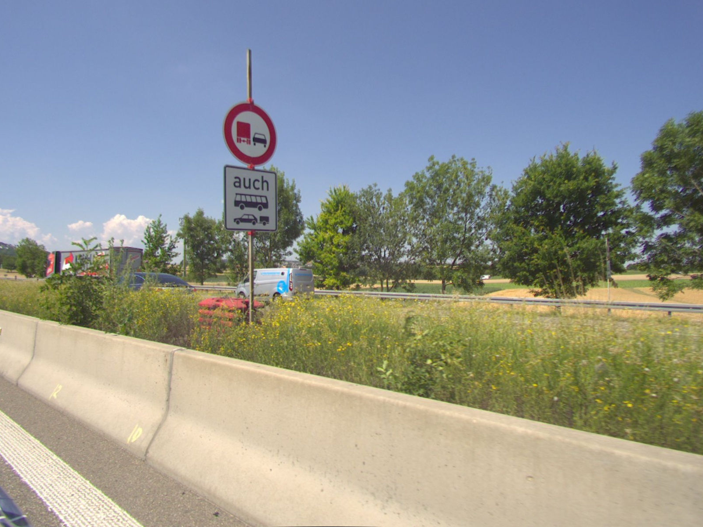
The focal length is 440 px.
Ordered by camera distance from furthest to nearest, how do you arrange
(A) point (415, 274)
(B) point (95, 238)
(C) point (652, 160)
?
1. (A) point (415, 274)
2. (C) point (652, 160)
3. (B) point (95, 238)

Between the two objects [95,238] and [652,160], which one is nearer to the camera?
[95,238]

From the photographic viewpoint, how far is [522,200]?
2336 centimetres

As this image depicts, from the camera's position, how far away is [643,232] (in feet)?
65.3

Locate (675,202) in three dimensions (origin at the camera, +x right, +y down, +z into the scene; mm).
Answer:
(14194, -2626, 19988)

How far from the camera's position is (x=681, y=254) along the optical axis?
20.0 metres

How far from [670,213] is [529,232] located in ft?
19.7

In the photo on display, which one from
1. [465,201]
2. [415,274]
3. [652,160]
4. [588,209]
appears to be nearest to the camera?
[652,160]

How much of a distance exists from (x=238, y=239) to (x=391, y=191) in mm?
16905

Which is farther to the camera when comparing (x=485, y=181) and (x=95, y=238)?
(x=485, y=181)

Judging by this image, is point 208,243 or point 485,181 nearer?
point 485,181

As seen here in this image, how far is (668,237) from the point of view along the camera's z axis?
20.5 meters

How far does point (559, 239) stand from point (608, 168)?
4.81m

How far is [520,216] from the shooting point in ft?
77.2

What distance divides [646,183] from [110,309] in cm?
2137

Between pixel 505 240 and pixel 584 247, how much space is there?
4.18 m

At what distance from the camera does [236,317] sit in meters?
7.51

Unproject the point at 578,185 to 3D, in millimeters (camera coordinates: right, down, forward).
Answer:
(10771, -3623, 21444)

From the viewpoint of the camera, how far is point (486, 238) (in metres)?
27.7

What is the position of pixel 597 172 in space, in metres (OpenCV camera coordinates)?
(11.67, -4.21, 21.44)

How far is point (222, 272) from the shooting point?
45.6 m

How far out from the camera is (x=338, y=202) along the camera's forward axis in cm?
3168

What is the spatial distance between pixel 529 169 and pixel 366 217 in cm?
1084
